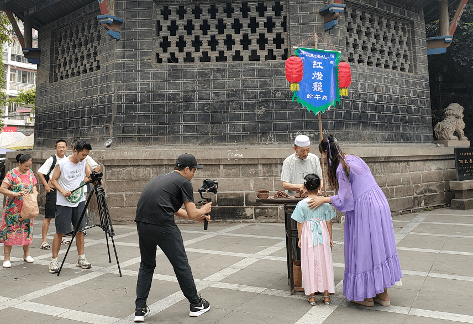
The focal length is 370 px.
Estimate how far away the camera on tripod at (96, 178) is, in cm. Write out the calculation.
Edge pixels: (95, 171), (95, 185)
Actual size ~ 20.1 cm
Size in the image = 185 - 171 = 14 px
Depth = focal length * actual size / size in the image = 370 * 20.1 / 14 = 531.2 cm
